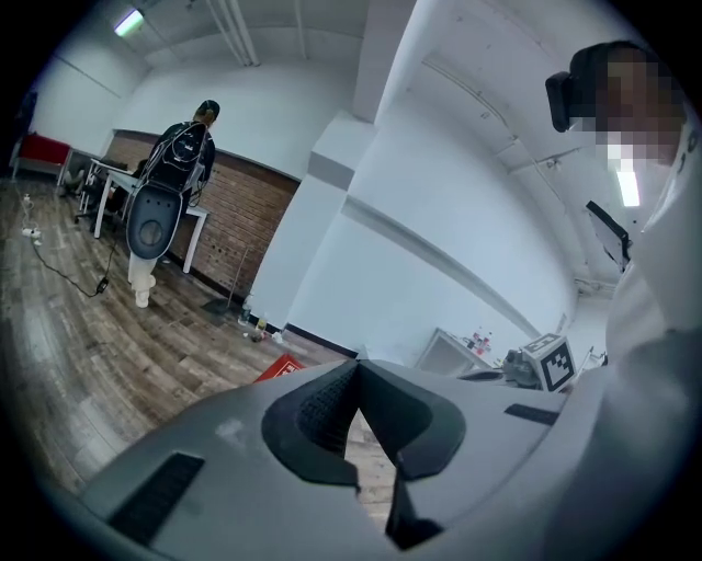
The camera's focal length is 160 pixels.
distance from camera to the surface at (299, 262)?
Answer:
1.40 metres
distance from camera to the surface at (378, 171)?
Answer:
1.37 metres
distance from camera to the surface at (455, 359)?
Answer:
1.95 metres
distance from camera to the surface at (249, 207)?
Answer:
1.45 metres
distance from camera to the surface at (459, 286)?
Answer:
1.80 metres
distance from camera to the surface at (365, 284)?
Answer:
1.66 metres
